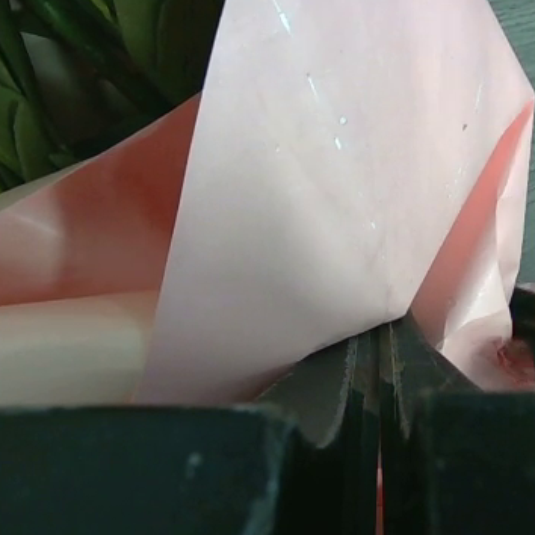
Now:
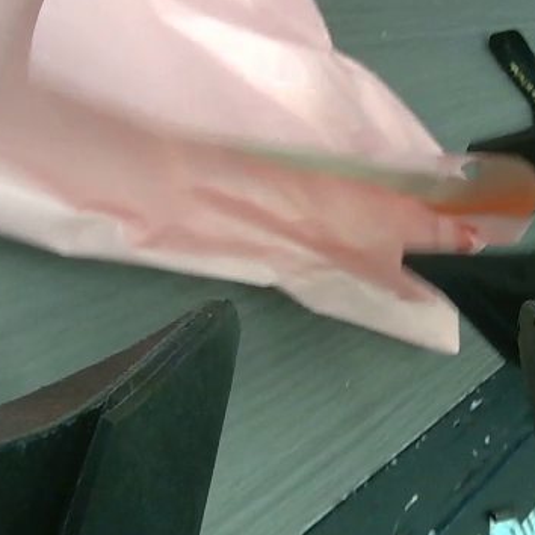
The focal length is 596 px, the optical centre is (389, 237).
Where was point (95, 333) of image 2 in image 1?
out of view
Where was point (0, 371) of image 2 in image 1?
out of view
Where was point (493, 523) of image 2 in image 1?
out of view
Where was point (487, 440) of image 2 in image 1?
out of view
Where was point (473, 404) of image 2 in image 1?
out of view
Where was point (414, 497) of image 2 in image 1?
out of view
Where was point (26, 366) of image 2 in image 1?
out of view
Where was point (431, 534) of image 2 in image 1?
out of view
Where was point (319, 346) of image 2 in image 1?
out of view
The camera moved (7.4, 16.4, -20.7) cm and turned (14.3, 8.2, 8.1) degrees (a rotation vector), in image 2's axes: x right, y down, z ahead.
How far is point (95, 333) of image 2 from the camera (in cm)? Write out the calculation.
Same point in image 1: out of view, so can't triangulate
Estimated depth ~ 28.8 cm
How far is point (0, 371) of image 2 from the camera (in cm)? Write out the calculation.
Same point in image 1: out of view, so can't triangulate
Estimated depth ~ 25.8 cm
